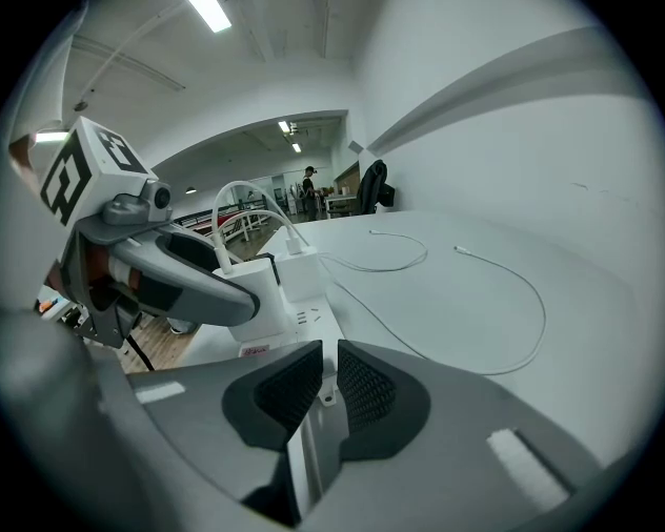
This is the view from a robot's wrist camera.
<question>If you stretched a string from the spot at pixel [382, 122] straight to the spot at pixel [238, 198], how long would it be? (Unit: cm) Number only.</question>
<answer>524.5</answer>
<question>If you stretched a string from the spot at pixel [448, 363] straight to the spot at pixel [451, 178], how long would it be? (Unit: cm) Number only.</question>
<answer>125.1</answer>
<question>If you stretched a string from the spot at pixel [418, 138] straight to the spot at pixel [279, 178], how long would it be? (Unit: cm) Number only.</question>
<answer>501.1</answer>
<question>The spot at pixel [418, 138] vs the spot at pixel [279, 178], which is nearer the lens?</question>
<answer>spot at pixel [418, 138]</answer>
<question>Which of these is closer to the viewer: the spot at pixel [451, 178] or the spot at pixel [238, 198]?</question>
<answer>spot at pixel [451, 178]</answer>
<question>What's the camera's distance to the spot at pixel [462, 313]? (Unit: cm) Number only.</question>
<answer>15.3</answer>
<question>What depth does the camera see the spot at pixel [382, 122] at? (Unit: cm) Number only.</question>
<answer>129.1</answer>
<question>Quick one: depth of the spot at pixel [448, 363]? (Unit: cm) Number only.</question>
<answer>10.9</answer>
